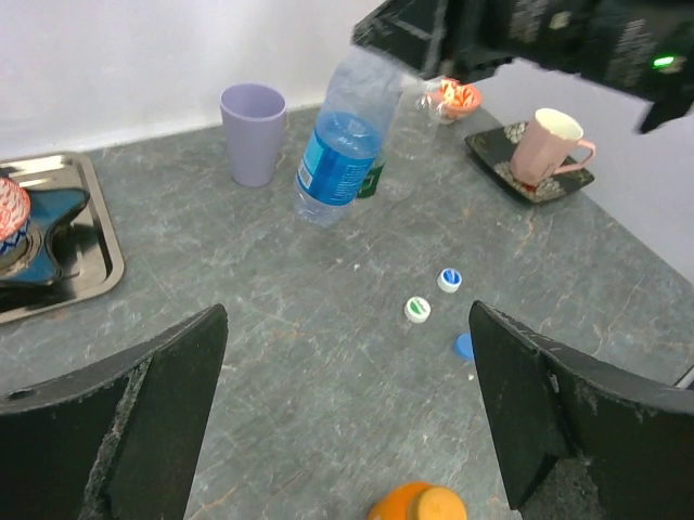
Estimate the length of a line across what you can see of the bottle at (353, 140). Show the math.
True size ~ 6.1 cm
Endpoints: (314, 127), (379, 150)
Size in the image = sqrt((379 - 314)**2 + (150 - 127)**2) = 69 px
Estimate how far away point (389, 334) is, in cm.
52.5
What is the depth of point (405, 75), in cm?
32.2
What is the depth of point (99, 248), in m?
0.52
